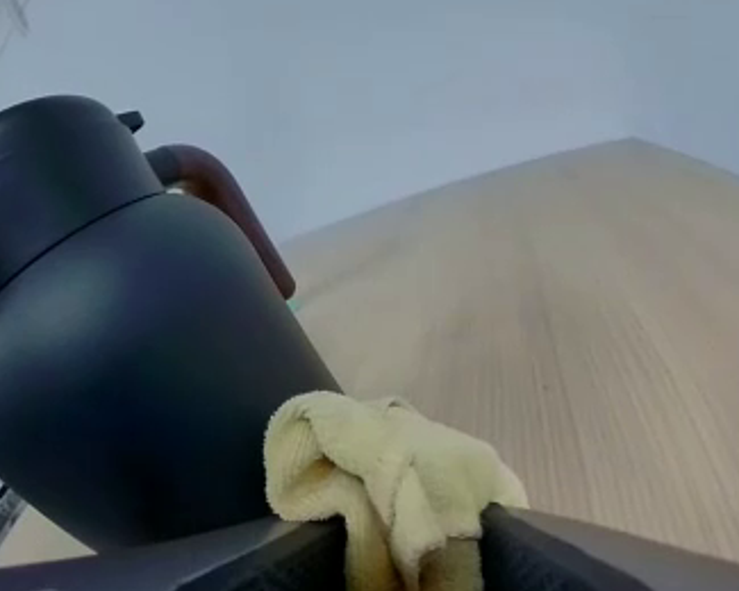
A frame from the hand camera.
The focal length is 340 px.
Which one is deeper in the image, the spot at (x=617, y=232) or the crumpled yellow cloth at pixel (x=392, y=485)?

Looking at the crumpled yellow cloth at pixel (x=392, y=485) and the spot at (x=617, y=232), the one further back is the spot at (x=617, y=232).

distance from camera to the spot at (x=339, y=64)?

Along the camera's viewing axis, the spot at (x=339, y=64) is 32.1 inches out.

The spot at (x=519, y=323) or the spot at (x=690, y=412): which one is nearer the camera?

Of the two, the spot at (x=519, y=323) and the spot at (x=690, y=412), the one nearest the camera is the spot at (x=690, y=412).

Report the depth difference of the spot at (x=587, y=287) with respect to the spot at (x=671, y=296).

How much farther the spot at (x=587, y=287) is than the spot at (x=671, y=296) from the camera: 2.2 inches.

Estimate depth: the spot at (x=474, y=173).

From the viewpoint of this photo, the spot at (x=474, y=173) is 33.3 inches away.

